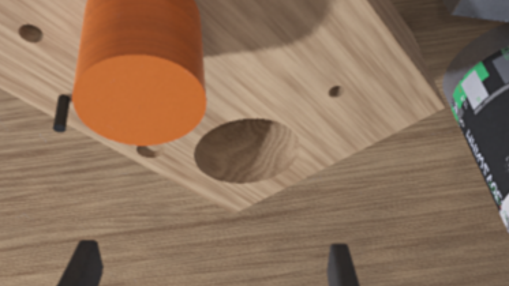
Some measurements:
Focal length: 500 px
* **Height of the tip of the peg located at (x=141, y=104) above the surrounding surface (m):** 0.039
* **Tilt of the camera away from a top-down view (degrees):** 52
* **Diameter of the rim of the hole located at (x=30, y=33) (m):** 0.008
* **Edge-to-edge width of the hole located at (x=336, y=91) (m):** 0.007
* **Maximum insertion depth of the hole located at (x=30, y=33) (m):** 0.006
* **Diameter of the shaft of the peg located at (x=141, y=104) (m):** 0.039
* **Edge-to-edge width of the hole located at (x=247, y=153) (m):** 0.050
